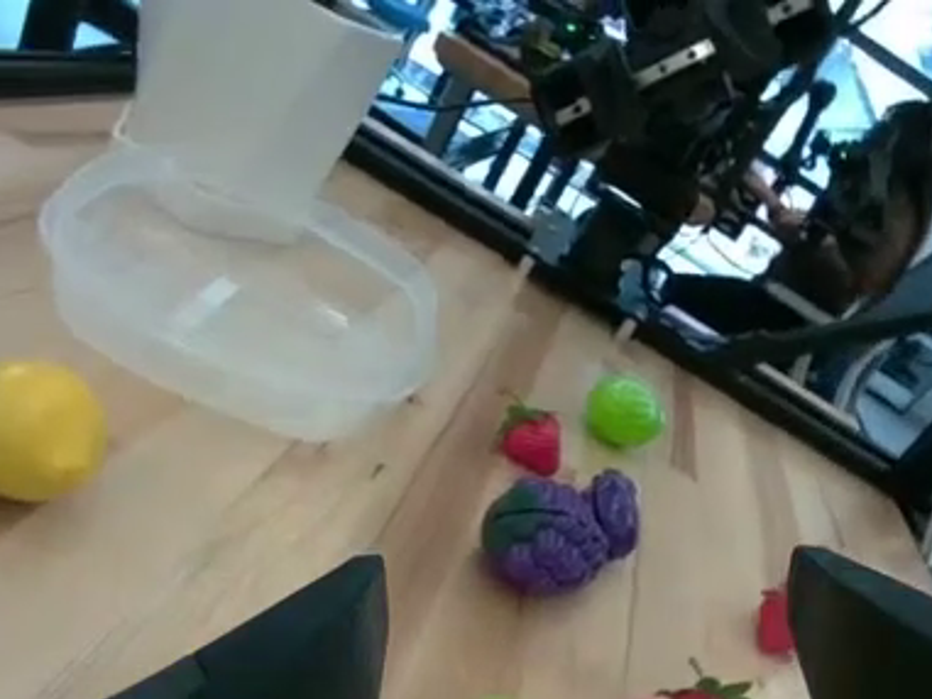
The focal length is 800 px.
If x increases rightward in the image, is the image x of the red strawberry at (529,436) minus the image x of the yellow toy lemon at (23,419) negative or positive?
positive
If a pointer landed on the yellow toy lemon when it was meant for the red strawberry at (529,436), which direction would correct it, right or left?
right
